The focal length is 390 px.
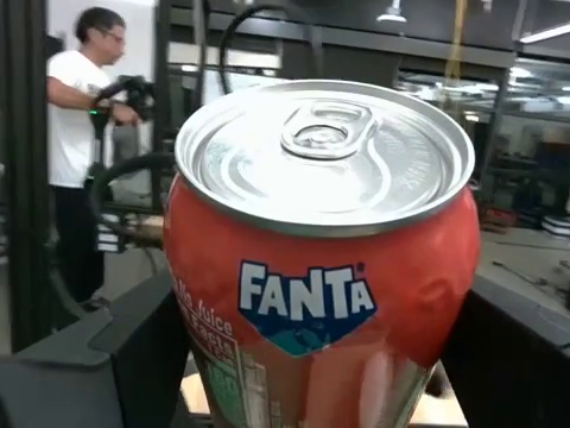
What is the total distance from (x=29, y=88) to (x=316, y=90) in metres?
0.435

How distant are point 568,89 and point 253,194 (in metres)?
5.662

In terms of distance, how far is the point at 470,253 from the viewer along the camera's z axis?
70mm

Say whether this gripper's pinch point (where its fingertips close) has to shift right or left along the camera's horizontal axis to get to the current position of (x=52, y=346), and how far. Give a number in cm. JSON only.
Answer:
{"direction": "left", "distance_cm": 4.6}

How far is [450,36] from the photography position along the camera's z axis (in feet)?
14.041

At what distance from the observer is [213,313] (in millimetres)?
66

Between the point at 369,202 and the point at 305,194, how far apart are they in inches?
0.40

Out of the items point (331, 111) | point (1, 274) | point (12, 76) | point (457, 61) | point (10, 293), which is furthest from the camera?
point (457, 61)

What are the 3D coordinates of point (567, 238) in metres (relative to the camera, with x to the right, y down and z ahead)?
(3.481, 0.300, 4.750)

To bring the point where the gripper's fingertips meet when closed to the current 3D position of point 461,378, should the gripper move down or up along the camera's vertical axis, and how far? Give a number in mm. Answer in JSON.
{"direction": "down", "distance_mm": 20}

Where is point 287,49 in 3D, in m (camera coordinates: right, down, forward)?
(0.032, -1.700, 3.965)

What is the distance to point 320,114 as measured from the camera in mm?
79

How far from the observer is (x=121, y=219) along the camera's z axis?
1.592m

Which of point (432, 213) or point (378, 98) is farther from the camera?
point (378, 98)

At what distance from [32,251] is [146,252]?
1274 millimetres

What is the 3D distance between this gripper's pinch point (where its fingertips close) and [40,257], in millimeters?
433

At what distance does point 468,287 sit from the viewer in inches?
2.98

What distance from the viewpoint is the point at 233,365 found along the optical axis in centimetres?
7.2

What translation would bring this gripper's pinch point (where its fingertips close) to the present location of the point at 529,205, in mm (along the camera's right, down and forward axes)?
(3041, -130, 4704)

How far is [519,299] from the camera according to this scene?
3.05 inches

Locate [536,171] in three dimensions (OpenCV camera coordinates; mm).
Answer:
(3071, -516, 4703)

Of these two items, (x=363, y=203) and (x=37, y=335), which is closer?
(x=363, y=203)

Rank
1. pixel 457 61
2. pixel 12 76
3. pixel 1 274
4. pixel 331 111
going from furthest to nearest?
pixel 457 61, pixel 1 274, pixel 12 76, pixel 331 111

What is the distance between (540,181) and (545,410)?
5.609 m

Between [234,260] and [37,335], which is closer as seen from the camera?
[234,260]

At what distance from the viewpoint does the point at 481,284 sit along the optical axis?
85mm

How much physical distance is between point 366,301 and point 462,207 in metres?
0.024
